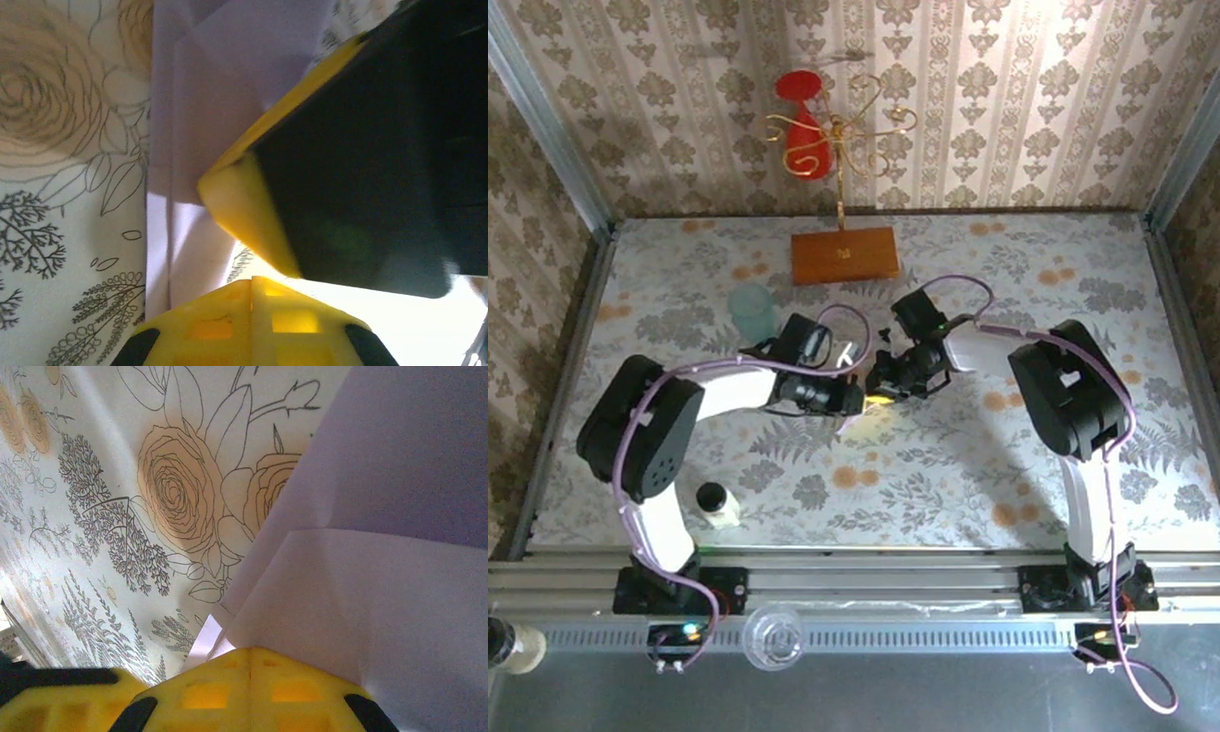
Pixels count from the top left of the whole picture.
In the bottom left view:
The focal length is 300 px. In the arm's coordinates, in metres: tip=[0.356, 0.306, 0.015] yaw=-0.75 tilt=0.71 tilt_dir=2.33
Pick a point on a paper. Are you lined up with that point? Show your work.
Paper: pixel (374, 564)
Where the gripper would land if lowered straight down: (252, 659)
Offset right in the image ≈ 0.032 m
Offset up in the image ≈ 0.043 m
Image right, in the arm's axes = (cos(yaw), sin(yaw)) = (cos(-0.75), sin(-0.75)) = (0.732, -0.682)
Image up, in the arm's axes = (-sin(yaw), cos(yaw)) = (0.682, 0.732)
Move = offset right * image right + offset up * image up = 0.032 * (0.732, -0.682) + 0.043 * (0.682, 0.732) = (0.053, 0.010) m
Goal = tip + move = (0.356, 0.306) + (0.053, 0.010) = (0.409, 0.316) m
Length of the move = sqrt(0.053^2 + 0.010^2) = 0.054 m
Lined up (within 0.02 m)? 0.054 >= 0.02, so no
